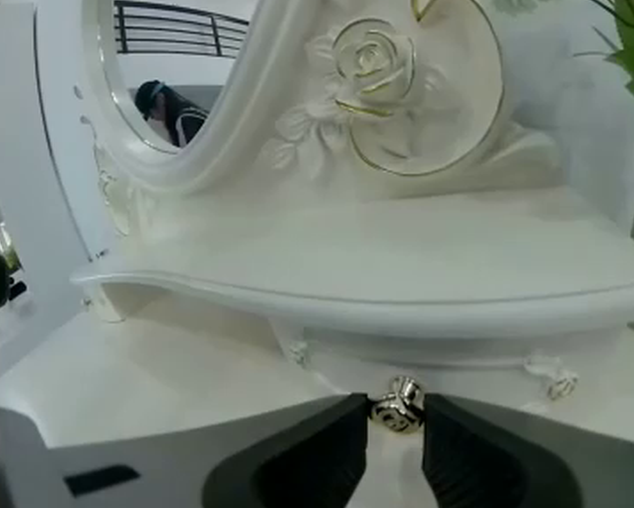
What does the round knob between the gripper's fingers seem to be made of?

It seems to be made of shiny metal.

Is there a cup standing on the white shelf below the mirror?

No, the shelf is empty.

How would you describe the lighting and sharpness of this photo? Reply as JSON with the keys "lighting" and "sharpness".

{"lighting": "bright", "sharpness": "slightly soft"}

How far off is the raised shelf at (389, 281) from the spot at pixel (476, 34) (cm)?

16.3

